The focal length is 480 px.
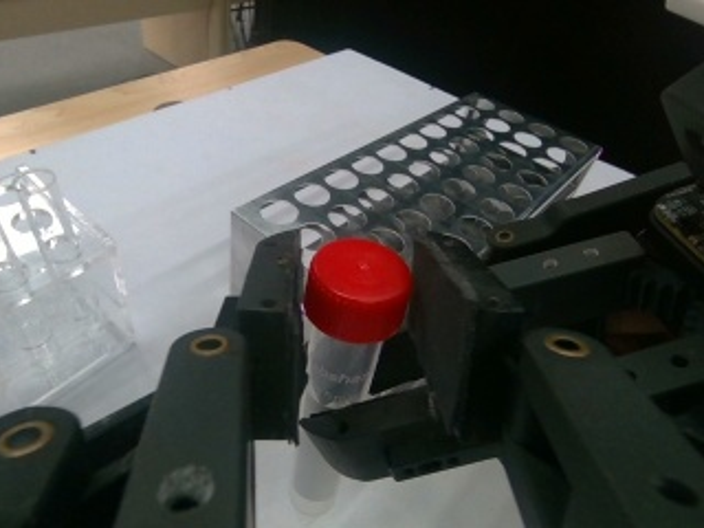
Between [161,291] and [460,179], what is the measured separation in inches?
7.34

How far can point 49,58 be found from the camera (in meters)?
1.915

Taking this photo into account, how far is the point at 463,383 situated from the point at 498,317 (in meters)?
0.013

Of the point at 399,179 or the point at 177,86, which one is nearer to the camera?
the point at 399,179

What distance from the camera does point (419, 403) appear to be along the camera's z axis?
0.360 feet

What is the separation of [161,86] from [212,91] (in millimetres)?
54

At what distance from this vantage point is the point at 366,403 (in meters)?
0.114

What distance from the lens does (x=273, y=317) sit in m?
0.075

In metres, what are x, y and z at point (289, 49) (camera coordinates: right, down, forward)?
(-0.084, -0.284, 0.625)

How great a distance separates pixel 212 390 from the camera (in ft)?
0.197

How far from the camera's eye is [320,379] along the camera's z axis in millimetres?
115

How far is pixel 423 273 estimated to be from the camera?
99 mm

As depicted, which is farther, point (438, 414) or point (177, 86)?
point (177, 86)

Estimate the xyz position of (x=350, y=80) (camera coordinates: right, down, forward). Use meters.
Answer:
(-0.002, -0.206, 0.536)

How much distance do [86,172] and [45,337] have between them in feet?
0.606

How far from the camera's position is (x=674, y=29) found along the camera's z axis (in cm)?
84.1

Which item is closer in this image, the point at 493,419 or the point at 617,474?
the point at 617,474
